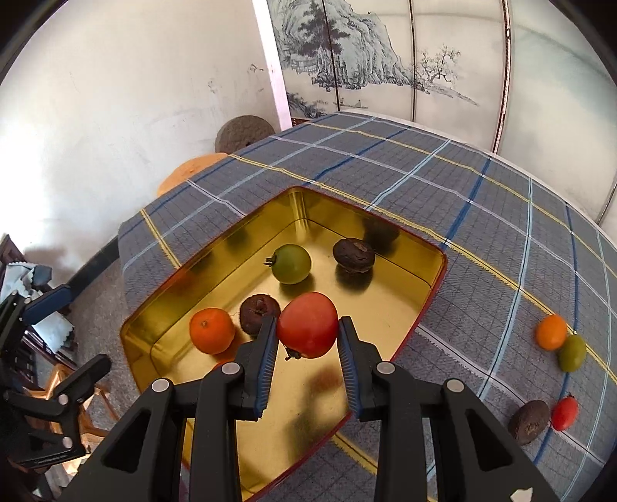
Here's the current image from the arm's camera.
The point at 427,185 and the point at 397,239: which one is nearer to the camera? The point at 397,239.
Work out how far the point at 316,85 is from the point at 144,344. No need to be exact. 154cm.
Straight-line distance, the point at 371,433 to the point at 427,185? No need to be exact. 31cm.
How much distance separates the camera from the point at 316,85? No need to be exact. 117cm.
